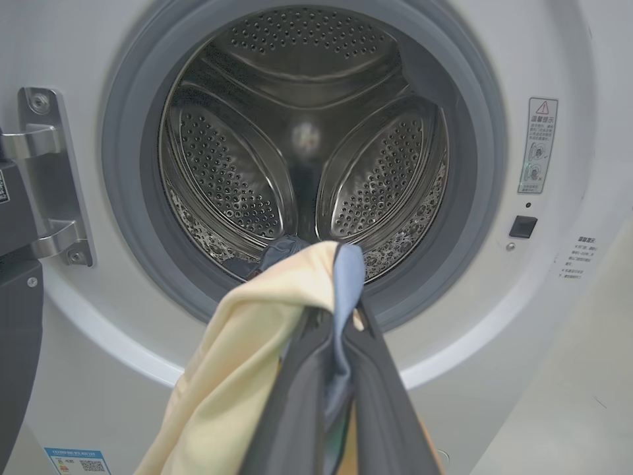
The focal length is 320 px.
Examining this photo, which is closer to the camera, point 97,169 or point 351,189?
point 97,169

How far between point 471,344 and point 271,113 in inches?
16.81

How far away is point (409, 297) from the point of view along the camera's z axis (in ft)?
1.111

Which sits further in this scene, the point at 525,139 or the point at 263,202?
the point at 263,202

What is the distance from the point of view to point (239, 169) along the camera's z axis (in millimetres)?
565

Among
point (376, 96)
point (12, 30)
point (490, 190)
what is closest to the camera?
point (12, 30)

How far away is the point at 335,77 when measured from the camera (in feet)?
1.570

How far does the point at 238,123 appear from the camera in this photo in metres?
0.516

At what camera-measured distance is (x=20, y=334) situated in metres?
0.230

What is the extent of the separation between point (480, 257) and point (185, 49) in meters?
0.310

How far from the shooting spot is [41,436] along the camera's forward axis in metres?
0.339

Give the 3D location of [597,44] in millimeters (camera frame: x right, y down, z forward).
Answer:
(206, -142, 213)

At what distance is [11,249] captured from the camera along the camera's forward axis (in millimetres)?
212

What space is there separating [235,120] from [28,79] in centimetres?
31.9

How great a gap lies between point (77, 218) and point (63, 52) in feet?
0.396

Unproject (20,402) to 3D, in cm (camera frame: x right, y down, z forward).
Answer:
(-22.4, 12.5, 24.4)

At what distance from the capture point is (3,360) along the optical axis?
22.3cm
